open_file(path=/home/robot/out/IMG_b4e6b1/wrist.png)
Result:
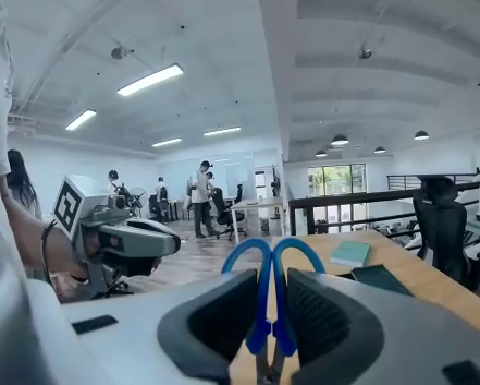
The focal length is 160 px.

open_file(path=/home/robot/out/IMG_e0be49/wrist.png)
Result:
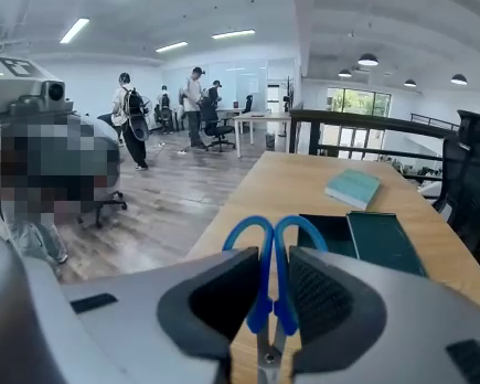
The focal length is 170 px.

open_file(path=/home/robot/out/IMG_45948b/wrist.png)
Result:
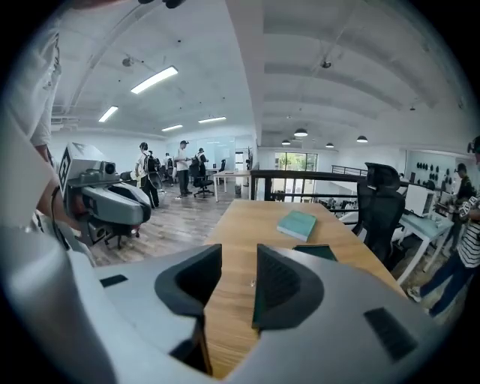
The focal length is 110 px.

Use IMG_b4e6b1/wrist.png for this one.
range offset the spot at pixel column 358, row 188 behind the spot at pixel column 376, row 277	5.07 meters.
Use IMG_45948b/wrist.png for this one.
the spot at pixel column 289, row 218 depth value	0.63 meters.
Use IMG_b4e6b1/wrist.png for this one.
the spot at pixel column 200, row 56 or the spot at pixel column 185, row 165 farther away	The spot at pixel column 185, row 165.
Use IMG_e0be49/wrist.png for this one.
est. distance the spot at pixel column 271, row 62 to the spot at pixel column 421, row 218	5.56 meters.
